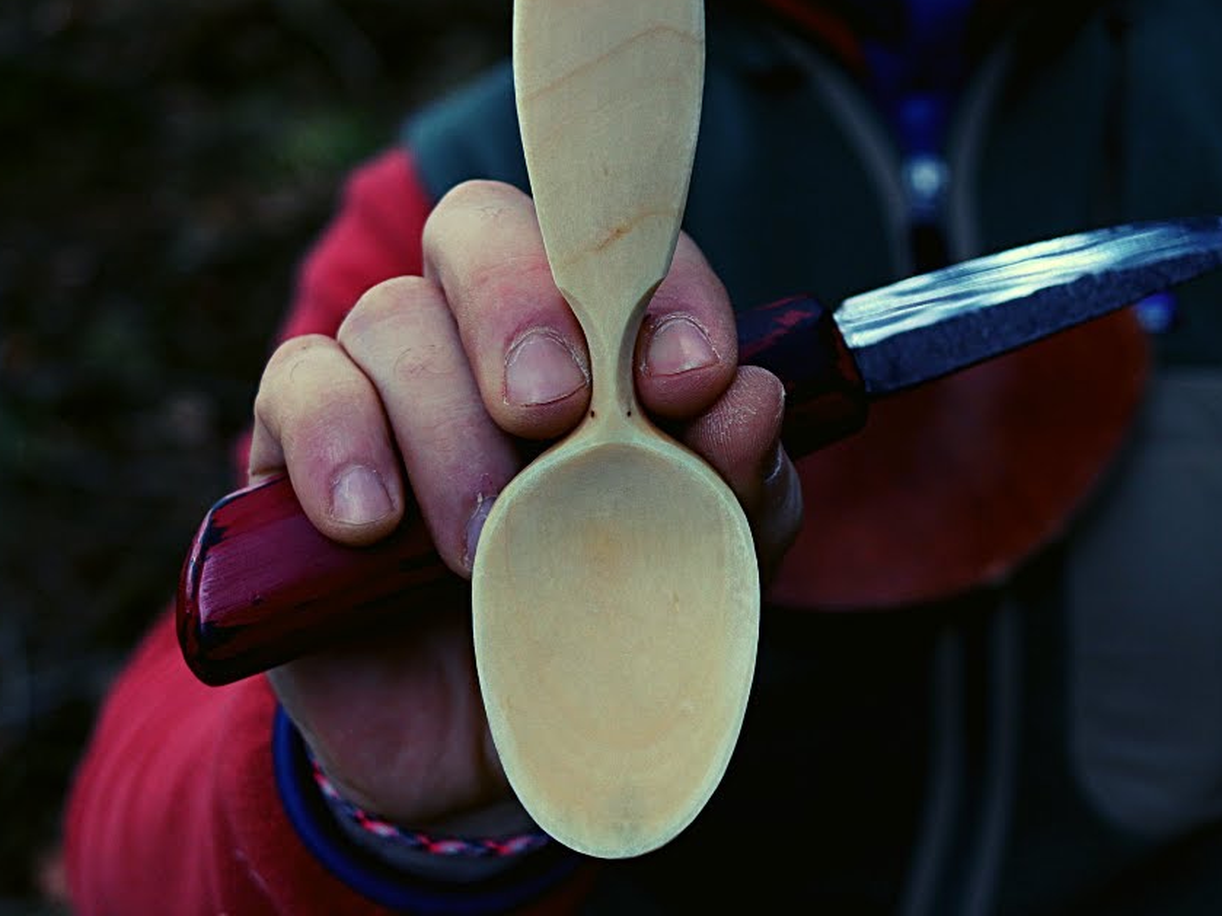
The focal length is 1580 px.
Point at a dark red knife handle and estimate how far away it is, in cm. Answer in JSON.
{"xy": [393, 577], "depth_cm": 27.3}
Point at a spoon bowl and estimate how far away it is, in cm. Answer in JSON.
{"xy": [615, 641], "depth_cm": 26.9}
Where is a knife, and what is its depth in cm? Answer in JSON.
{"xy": [793, 338], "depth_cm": 28.9}
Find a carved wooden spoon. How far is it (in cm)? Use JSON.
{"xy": [615, 490], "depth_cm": 26.3}
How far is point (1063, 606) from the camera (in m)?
0.416
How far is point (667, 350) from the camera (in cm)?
25.5
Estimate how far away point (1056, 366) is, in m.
0.412
